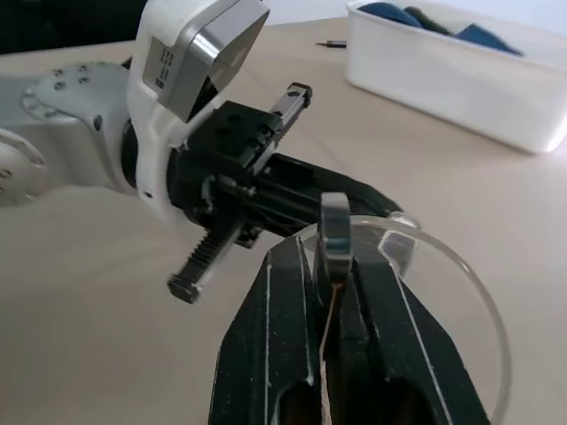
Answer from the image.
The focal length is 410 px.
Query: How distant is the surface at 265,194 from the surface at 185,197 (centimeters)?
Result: 3.6 centimeters.
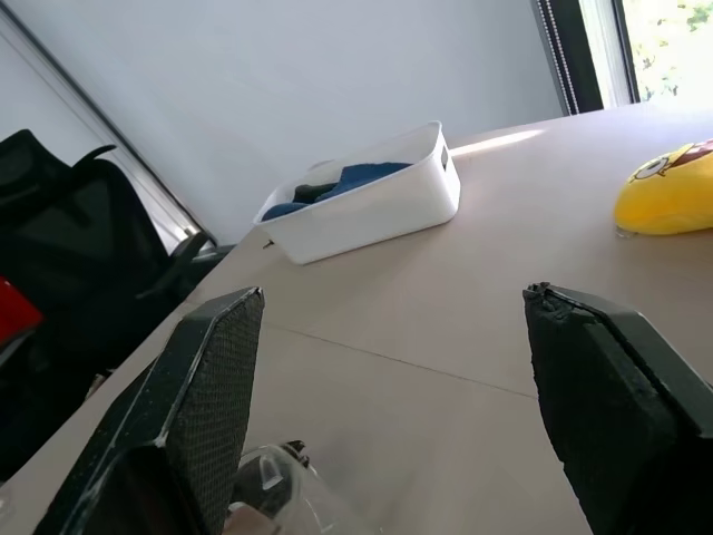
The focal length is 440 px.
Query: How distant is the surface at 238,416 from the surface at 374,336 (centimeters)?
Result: 33.6 centimeters.
